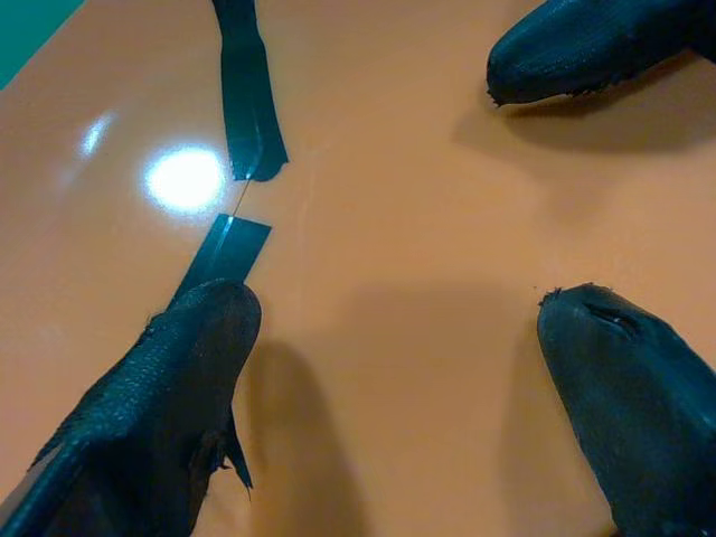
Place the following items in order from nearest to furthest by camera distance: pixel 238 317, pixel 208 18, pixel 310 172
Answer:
pixel 238 317 → pixel 310 172 → pixel 208 18

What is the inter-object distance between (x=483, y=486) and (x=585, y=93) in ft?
0.348

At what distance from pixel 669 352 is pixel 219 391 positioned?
72 millimetres

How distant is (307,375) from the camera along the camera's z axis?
0.365 feet

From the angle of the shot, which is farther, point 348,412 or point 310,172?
point 310,172

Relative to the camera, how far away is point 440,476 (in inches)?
3.74

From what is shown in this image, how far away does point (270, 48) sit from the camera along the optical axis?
16.0 centimetres

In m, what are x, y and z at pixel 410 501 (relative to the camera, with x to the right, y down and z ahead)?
(0.010, 0.048, 0.094)

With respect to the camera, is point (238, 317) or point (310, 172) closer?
point (238, 317)

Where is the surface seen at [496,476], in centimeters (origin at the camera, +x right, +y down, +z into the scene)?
(2.8, 4.3, 9.3)

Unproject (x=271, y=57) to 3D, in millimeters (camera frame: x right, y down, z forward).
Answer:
(-32, -74, 158)

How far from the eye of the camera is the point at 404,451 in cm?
9.9

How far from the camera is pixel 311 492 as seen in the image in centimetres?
9.9

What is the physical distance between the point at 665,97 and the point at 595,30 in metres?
0.031

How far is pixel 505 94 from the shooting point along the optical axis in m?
0.119

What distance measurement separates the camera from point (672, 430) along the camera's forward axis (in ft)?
0.198

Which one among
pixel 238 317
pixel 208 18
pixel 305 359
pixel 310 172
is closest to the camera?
pixel 238 317

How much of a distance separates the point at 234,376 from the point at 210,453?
0.016m

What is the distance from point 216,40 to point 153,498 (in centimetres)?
15.9

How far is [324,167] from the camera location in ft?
0.448

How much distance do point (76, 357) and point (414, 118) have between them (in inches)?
4.68

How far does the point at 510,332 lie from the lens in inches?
4.14
